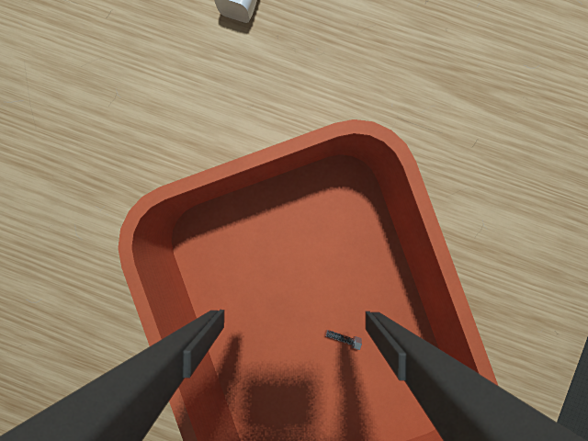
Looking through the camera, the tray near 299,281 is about 17.3 cm away.
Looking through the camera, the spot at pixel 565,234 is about 17.4 cm away.
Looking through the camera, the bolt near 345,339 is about 16.7 cm away.
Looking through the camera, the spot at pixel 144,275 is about 13.7 cm away.
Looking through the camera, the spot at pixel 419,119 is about 17.6 cm away.
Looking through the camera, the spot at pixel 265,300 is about 17.4 cm away.
